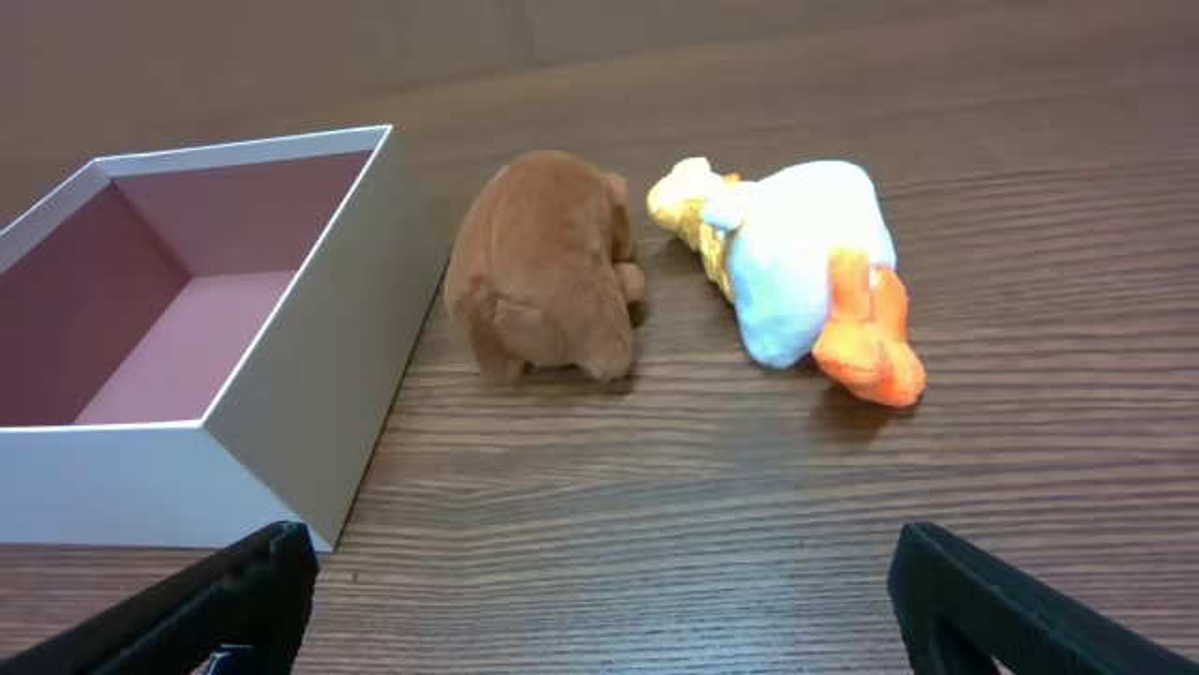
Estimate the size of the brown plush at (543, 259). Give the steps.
Physical size ≈ 10.0 cm
Opposite edges: (538, 150), (548, 368)
Apparent size = sqrt((548 - 538)^2 + (368 - 150)^2) = 218 px
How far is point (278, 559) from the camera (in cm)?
8.6
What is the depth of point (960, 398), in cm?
25.6
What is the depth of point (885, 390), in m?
0.242
